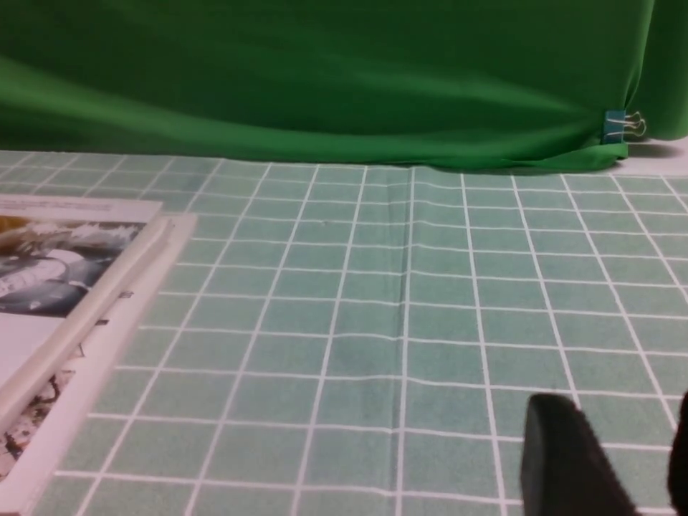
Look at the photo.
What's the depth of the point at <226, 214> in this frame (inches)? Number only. 20.7
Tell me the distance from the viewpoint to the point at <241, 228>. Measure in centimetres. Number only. 50.5
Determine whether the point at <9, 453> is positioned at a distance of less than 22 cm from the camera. No.
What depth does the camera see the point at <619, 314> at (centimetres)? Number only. 40.4
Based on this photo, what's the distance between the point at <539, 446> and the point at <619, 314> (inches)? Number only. 13.2
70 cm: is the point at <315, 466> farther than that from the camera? No.
